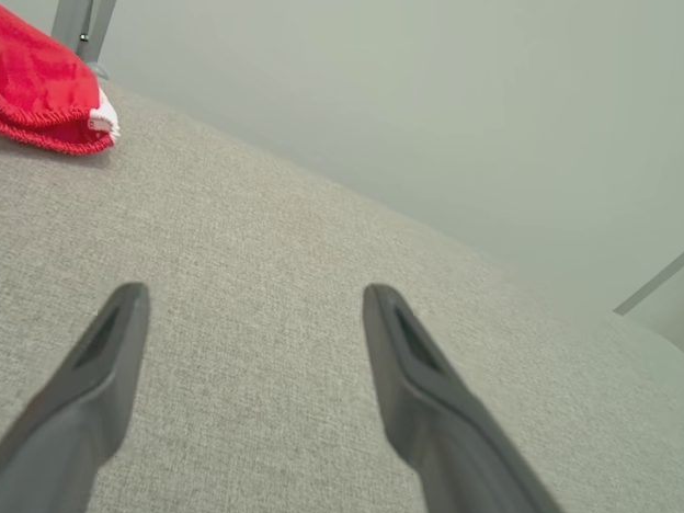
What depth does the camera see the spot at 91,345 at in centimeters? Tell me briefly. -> Roughly 8.0 cm.
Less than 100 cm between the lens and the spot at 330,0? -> Yep
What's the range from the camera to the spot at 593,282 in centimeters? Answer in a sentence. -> I'd estimate 93.5 cm.
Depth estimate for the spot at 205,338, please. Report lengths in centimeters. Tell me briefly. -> About 23.3 cm from the camera.
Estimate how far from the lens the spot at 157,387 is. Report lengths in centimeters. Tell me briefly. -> Estimated at 20.2 cm.
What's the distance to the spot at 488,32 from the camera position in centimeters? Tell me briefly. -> Depth: 69.7 cm.
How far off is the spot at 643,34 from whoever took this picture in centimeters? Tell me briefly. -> About 71.3 cm.
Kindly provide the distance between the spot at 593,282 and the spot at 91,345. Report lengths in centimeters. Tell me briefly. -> Looks like 95.9 cm.
